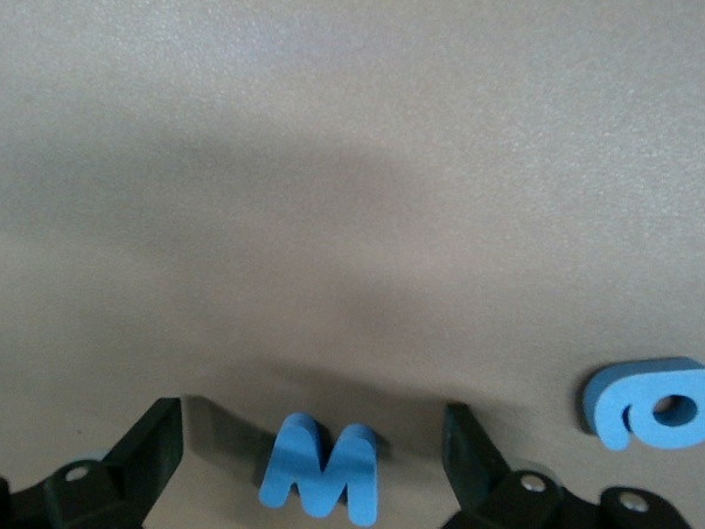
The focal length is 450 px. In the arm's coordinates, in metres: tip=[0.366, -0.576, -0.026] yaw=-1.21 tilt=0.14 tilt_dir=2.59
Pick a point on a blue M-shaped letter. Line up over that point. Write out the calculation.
Blue M-shaped letter: pixel (295, 464)
Spot straight below the gripper: (313, 424)
Offset right in the image ≈ -0.001 m
Offset up in the image ≈ 0.000 m
Image right, in the arm's axes = (cos(yaw), sin(yaw)) = (cos(-1.21), sin(-1.21)) = (0.353, -0.936)
Image up, in the arm's axes = (-sin(yaw), cos(yaw)) = (0.936, 0.353)
Move = offset right · image right + offset up · image up = -0.001 · (0.353, -0.936) + 0.000 · (0.936, 0.353) = (0.000, 0.001) m
Target = tip + move = (0.366, -0.576) + (0.000, 0.001) = (0.366, -0.575) m
Distance to move = √(0.000² + 0.001²) = 0.001 m
Already lined up (within 0.02 m)? 0.001 < 0.02, so yes
